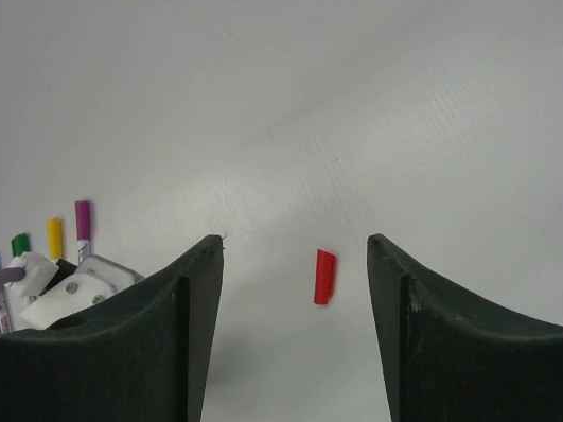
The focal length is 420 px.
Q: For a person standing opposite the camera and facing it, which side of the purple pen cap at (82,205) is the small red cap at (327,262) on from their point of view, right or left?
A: left
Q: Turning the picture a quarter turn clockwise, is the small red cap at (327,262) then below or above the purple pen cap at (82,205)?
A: below
